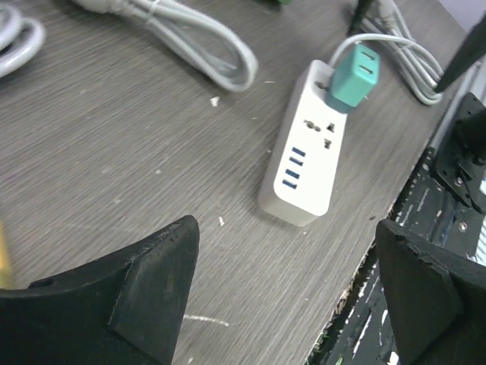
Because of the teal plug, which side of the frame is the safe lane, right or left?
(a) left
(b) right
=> (a) left
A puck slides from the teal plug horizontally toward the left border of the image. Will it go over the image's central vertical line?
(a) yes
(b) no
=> (a) yes
